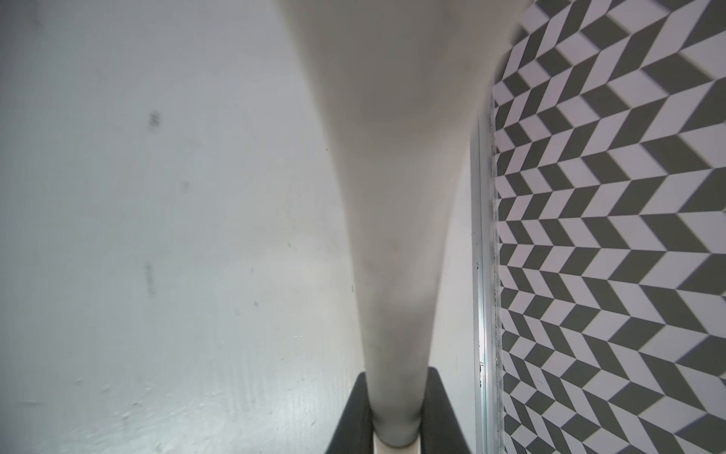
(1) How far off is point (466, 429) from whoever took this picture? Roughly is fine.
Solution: approx. 13 inches
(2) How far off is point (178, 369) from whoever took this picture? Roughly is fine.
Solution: approx. 6 inches
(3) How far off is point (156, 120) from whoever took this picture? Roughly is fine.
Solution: approx. 6 inches
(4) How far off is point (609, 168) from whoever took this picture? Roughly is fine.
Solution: approx. 9 inches
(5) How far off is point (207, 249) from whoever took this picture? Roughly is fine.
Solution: approx. 6 inches
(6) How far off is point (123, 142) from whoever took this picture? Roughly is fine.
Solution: approx. 5 inches
